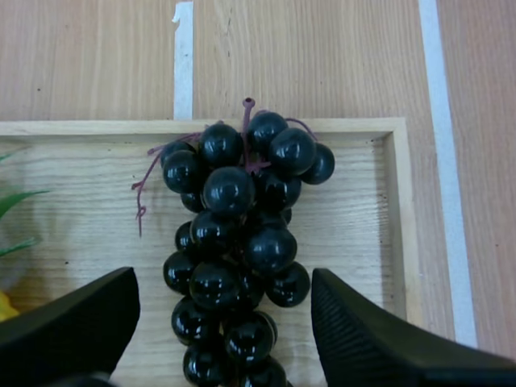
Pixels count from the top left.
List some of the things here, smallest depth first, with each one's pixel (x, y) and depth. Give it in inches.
black grape bunch: [242, 189]; 4.9 in
wooden tray: [359, 225]; 7.1 in

